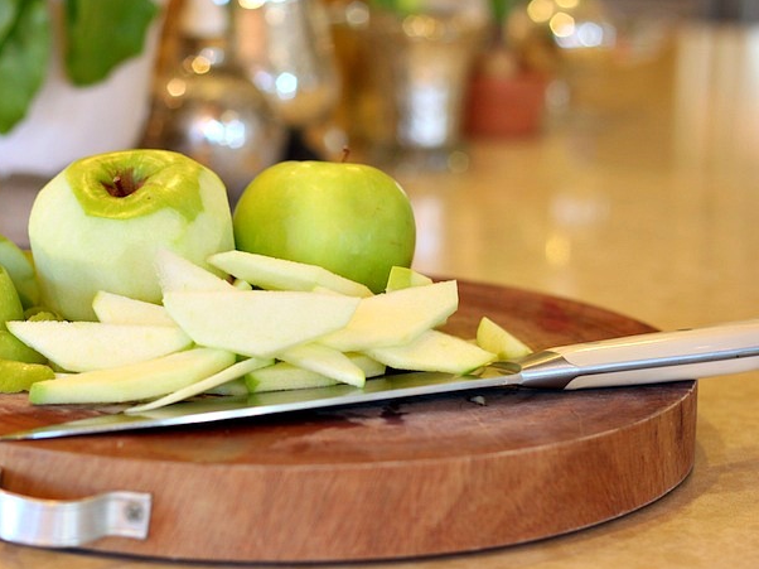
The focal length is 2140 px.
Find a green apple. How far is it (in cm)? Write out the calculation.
Location: (124, 226)
Edges: (35, 264), (222, 183)
Span in the image = sqrt((222 - 35)^2 + (264 - 183)^2) = 204 px
Actual span: about 7.7 cm
Depth = focal length * actual span / span in the image = 2140 * 7.7 / 204 = 80.8 cm
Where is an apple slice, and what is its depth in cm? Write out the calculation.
Location: (133, 380)
Edges: (29, 398), (233, 360)
Span in the image = sqrt((233 - 29)^2 + (398 - 360)^2) = 208 px
Actual span: about 7.2 cm
Depth = focal length * actual span / span in the image = 2140 * 7.2 / 208 = 74.1 cm
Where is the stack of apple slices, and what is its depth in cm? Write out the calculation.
Location: (254, 333)
Edges: (23, 341), (518, 341)
Span in the image = 518 - 23 = 495 px
Actual span: about 17.6 cm
Depth = focal length * actual span / span in the image = 2140 * 17.6 / 495 = 76.1 cm
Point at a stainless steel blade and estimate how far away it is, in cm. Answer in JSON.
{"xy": [270, 405], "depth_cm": 72.7}
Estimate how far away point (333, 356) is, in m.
0.757
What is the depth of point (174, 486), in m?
0.689
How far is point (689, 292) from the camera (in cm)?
116.2
